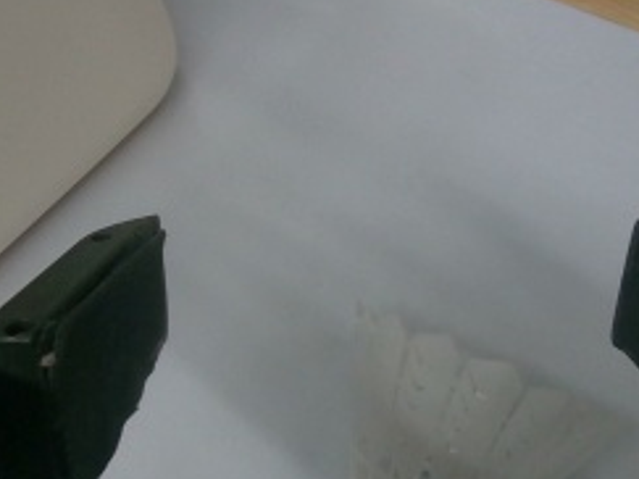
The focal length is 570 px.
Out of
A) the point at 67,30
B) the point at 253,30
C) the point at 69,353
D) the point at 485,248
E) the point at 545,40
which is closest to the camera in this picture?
the point at 69,353

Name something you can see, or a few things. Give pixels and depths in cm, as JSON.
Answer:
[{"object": "feather skirt", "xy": [461, 430], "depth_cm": 15.7}]

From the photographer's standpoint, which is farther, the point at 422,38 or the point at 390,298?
the point at 422,38

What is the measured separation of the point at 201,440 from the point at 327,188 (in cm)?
9.0

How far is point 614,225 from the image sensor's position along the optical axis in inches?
7.11

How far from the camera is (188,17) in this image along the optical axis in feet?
0.80

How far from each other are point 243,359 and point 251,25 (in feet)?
0.47

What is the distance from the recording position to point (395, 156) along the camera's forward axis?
0.662 feet

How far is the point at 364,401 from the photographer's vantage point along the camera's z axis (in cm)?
16.6

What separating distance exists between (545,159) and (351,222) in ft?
0.23

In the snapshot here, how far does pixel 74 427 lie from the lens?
6.8cm

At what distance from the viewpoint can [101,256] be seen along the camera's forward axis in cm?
7.9

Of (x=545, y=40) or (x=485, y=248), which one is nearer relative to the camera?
(x=485, y=248)

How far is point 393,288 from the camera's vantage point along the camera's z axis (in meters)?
0.18

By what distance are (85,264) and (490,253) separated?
0.14m

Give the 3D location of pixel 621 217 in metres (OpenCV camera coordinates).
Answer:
(0.098, -0.007, 0.182)

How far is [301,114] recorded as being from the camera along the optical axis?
215 mm

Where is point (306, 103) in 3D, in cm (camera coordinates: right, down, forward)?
(-0.5, -5.2, 21.7)
